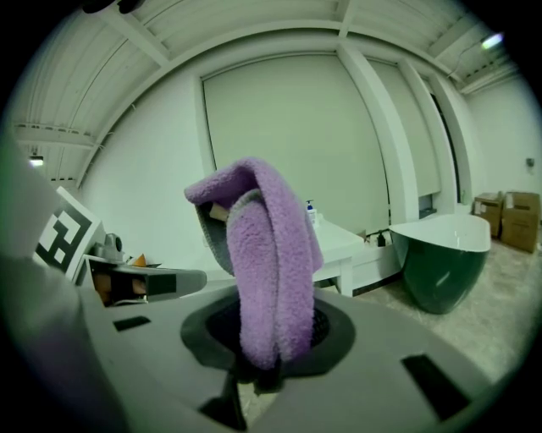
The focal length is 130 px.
Prompt: Can you tell how much farther the camera is from the surface at 272,162 than from the surface at 268,286, in cm?
Response: By about 93.2 cm.

Prompt: Camera distance of the surface at 284,123, in cm?
Response: It's roughly 93.1 cm from the lens.

Prompt: Give an estimate of the distance between the surface at 232,150 and the surface at 363,162. Report lengths in cm.
Response: I get 116.2 cm.

